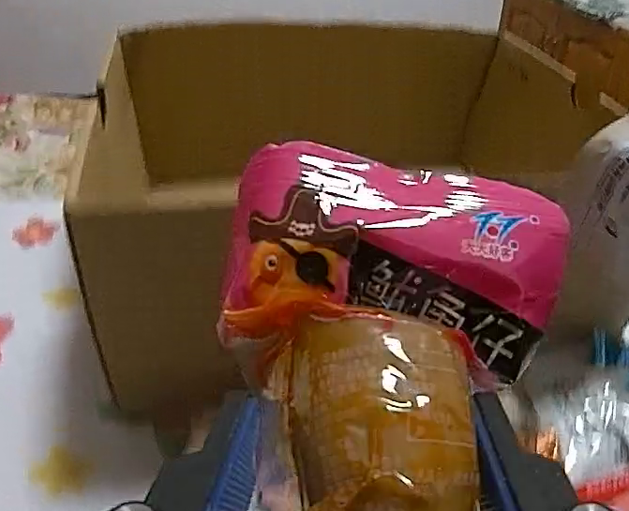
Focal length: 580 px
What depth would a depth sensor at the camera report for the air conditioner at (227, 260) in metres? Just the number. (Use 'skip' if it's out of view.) skip
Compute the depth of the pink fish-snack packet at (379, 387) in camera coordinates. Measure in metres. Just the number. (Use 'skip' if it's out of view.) 0.10
